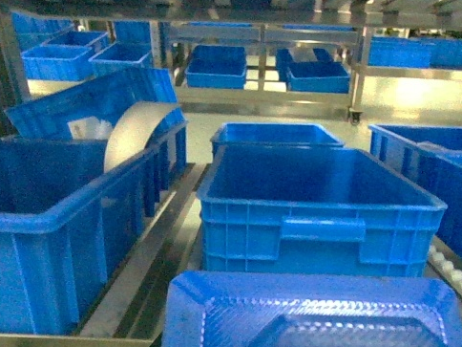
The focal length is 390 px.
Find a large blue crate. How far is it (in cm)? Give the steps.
Pixel: (339, 227)
Opposite edges: (202, 207), (441, 214)
Size in the image = sqrt((441 - 202)^2 + (214 - 207)^2) = 239 px
Real size: about 30.2 cm
Depth = focal length * real size / size in the image = 390 * 30.2 / 239 = 49.3 cm
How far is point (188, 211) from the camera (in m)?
0.967
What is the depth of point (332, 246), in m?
0.502
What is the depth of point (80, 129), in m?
0.877
